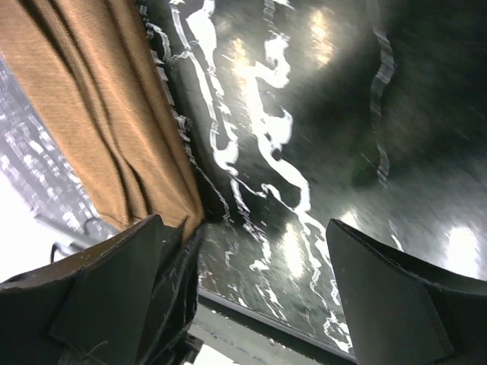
The lateral shift required before the jaws line up with the cloth @ (78,56) is eleven centimetres to the left.
The distance between the lens and the cloth @ (78,56) is twenty centimetres.
